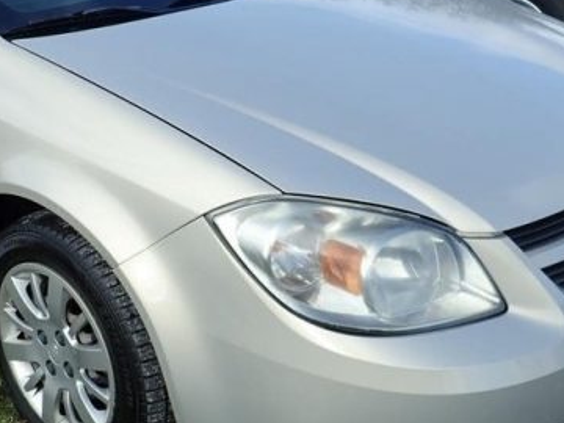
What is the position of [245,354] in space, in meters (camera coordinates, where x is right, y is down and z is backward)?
(-0.08, 0.29, -1.94)

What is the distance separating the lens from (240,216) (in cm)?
192

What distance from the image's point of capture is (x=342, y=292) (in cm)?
192

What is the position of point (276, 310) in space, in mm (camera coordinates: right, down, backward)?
(-14, 198, -1894)

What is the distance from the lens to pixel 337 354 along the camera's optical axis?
188 centimetres

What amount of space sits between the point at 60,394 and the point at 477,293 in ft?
3.69

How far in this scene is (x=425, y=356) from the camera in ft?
6.19

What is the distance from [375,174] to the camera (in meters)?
2.00

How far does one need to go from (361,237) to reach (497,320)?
1.05 feet

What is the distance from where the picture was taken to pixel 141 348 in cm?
212

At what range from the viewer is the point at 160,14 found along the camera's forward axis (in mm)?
2537

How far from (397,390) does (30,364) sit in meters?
1.09

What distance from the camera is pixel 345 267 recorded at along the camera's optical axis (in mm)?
1921

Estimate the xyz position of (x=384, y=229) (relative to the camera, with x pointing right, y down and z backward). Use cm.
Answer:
(21, 3, -194)

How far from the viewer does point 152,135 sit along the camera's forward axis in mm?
2034

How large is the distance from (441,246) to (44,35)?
115 cm
